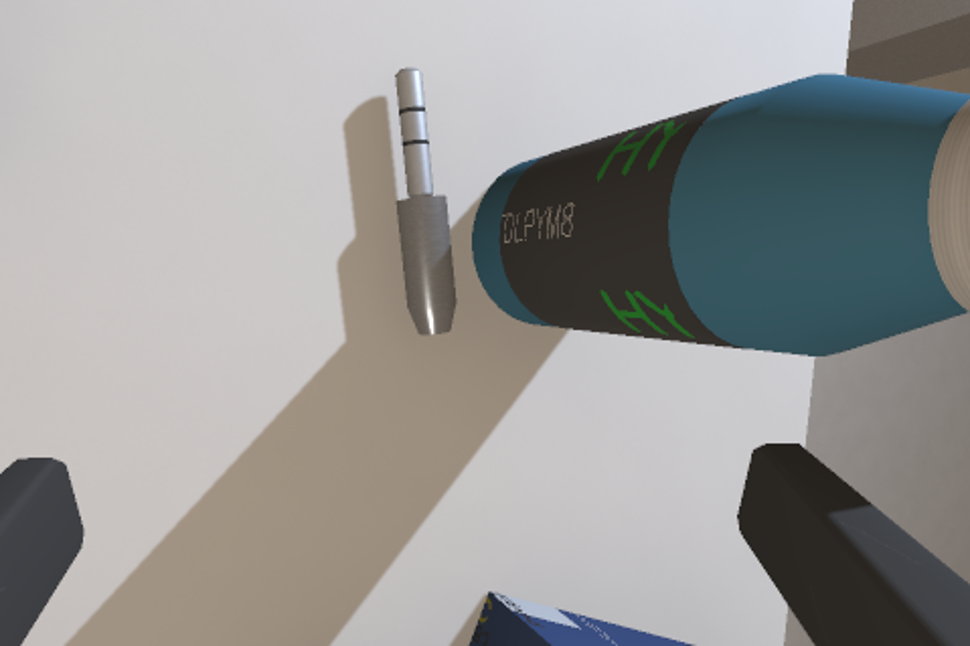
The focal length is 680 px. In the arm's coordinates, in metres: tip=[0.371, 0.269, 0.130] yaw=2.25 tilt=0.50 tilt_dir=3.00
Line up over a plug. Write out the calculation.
Plug: pixel (422, 219)
Going straight down, the gripper lands at: (300, 405)
Error right in the picture ≈ 0.028 m
Error up in the picture ≈ 0.044 m
Picture right, in the arm's axes = (cos(yaw), sin(yaw)) = (cos(2.25), sin(2.25)) = (-0.628, 0.778)
Picture up, in the arm's axes = (-sin(yaw), cos(yaw)) = (-0.778, -0.628)
Move = error right · picture right + error up · picture up = 0.028 · (-0.628, 0.778) + 0.044 · (-0.778, -0.628) = (-0.052, -0.006) m
Target = tip + move = (0.371, 0.269) + (-0.052, -0.006) = (0.319, 0.263) m
Distance to move = √((-0.052)² + (-0.006)²) = 0.052 m
Lined up before the move (within 0.02 m)? 0.052 ≥ 0.02, so no
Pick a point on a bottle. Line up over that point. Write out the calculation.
Bottle: pixel (796, 217)
Going straight down, the gripper lands at: (300, 405)
Error right in the picture ≈ 0.051 m
Error up in the picture ≈ 0.039 m
Picture right, in the arm's axes = (cos(yaw), sin(yaw)) = (cos(2.25), sin(2.25)) = (-0.628, 0.778)
Picture up, in the arm's axes = (-sin(yaw), cos(yaw)) = (-0.778, -0.628)
Move = error right · picture right + error up · picture up = 0.051 · (-0.628, 0.778) + 0.039 · (-0.778, -0.628) = (-0.062, 0.015) m
Target = tip + move = (0.371, 0.269) + (-0.062, 0.015) = (0.309, 0.284) m
Distance to move = √((-0.062)² + 0.015²) = 0.064 m
Lined up before the move (within 0.02 m)? 0.064 ≥ 0.02, so no
